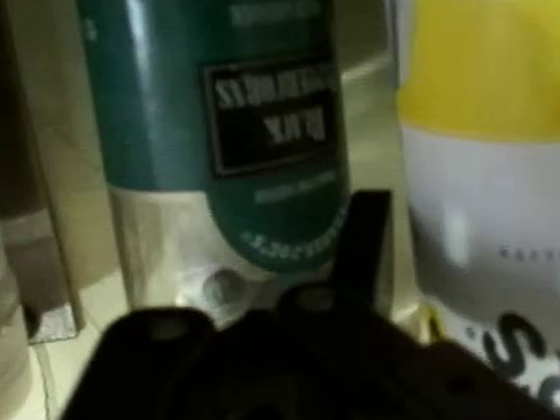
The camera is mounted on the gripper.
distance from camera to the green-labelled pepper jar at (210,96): 5 inches
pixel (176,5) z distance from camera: 5 inches
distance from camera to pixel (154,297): 6 inches
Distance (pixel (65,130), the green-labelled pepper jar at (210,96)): 3 inches
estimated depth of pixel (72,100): 8 inches
